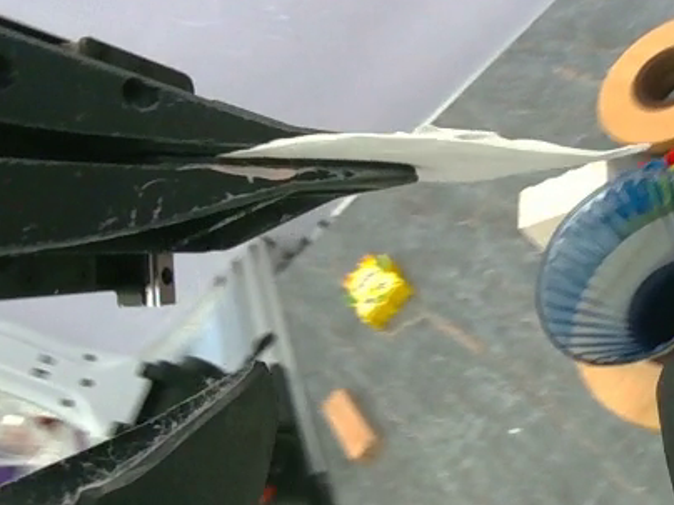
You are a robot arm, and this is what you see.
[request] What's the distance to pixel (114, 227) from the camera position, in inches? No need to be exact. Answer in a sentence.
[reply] In this image, the depth of pixel (114, 227) is roughly 8 inches.
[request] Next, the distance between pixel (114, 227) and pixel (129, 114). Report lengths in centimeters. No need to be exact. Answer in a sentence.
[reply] The distance of pixel (114, 227) from pixel (129, 114) is about 3 centimeters.
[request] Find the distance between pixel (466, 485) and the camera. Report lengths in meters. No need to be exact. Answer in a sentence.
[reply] The depth of pixel (466, 485) is 0.49 meters.
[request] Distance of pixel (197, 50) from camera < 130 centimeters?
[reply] Yes.
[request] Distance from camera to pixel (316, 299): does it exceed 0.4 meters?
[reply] Yes.
